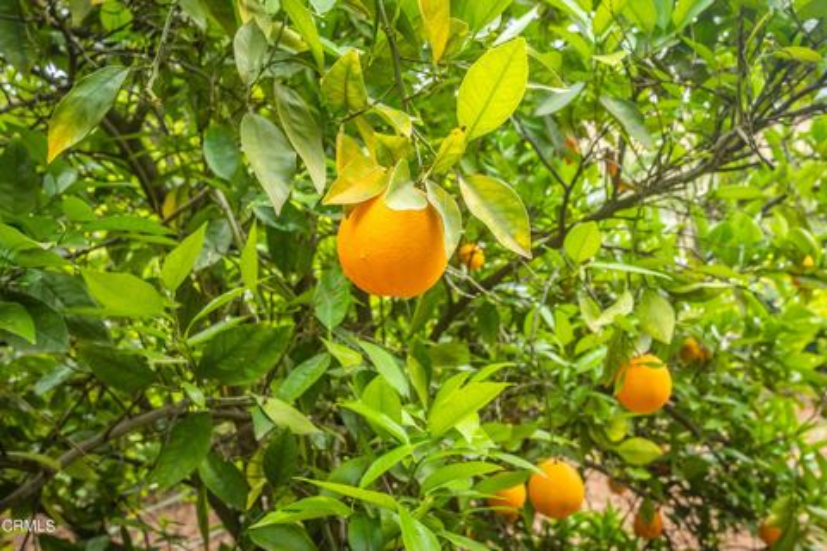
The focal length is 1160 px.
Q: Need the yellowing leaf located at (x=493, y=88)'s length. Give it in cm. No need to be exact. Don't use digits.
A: seven centimetres
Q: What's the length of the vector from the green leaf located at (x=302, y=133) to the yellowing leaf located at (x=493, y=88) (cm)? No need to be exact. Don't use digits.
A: fifteen centimetres
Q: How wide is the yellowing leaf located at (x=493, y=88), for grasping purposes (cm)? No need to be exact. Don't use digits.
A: four centimetres
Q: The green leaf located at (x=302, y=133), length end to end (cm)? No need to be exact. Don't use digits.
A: eight centimetres
